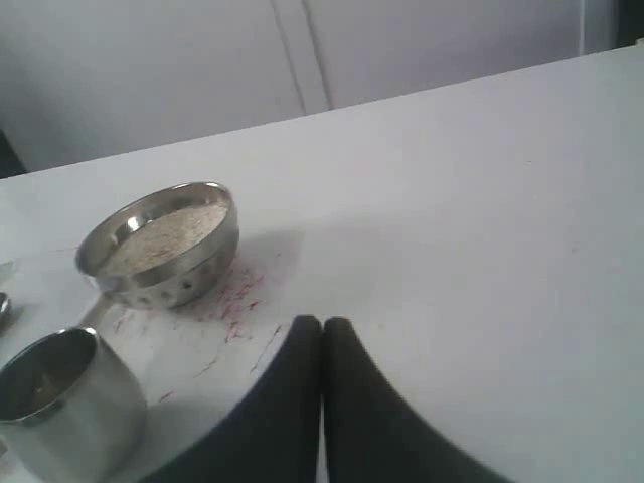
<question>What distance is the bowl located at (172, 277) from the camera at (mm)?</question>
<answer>387</answer>
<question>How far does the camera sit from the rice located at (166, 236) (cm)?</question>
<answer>44.8</answer>
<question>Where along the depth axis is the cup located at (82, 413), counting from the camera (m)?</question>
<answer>0.279</answer>
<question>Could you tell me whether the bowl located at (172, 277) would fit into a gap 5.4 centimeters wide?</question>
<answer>Nope.</answer>
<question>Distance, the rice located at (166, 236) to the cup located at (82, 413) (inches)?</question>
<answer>7.6</answer>
